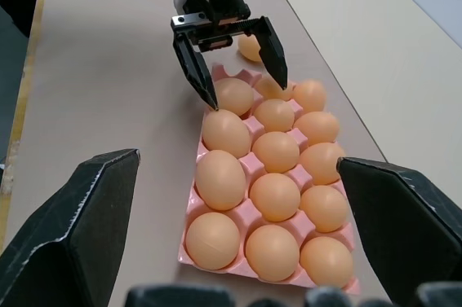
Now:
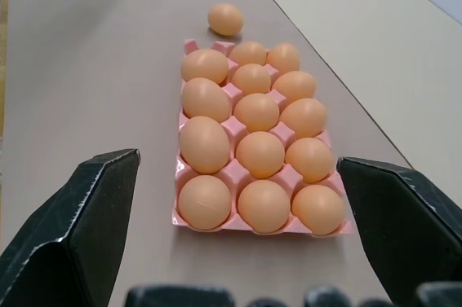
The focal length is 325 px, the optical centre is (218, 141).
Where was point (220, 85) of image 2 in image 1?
[242, 117]
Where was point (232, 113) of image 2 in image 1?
[251, 149]
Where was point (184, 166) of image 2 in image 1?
[196, 200]
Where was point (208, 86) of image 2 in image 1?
[230, 119]
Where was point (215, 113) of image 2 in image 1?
[234, 148]
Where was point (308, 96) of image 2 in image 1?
[329, 140]
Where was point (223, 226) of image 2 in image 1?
[228, 270]
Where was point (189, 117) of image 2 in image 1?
[209, 149]
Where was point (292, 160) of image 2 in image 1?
[307, 206]
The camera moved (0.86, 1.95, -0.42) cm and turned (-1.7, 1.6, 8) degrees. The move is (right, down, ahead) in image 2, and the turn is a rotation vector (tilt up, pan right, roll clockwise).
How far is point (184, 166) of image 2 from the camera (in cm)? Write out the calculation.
Match in image 1: (196, 200)
Lens distortion: small
With the camera's turn undone = (196, 200) rotated by (1.7, -1.6, -8) degrees = (195, 193)
Parallax in y = 193 - 166 = 27 px
Pixels from centre = 193 - 141 = 52 px
Depth = (focal length * move down - pixels from centre * move ahead) / parallax = (325 * 1.95 - 52 * (-0.42)) / 27 = (633.75 - (-21.84)) / 27 = 655.59 / 27 = 24.3 cm
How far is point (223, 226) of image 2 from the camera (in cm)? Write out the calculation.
Match in image 1: (228, 270)
Lens distortion: small
With the camera's turn undone = (228, 270) rotated by (1.7, -1.6, -8) degrees = (236, 257)
Parallax in y = 257 - 226 = 31 px
Pixels from centre = 257 - 141 = 116 px
Depth = (focal length * move down - pixels from centre * move ahead) / parallax = (325 * 1.95 - 116 * (-0.42)) / 31 = (633.75 - (-48.72)) / 31 = 682.47 / 31 = 22.0 cm
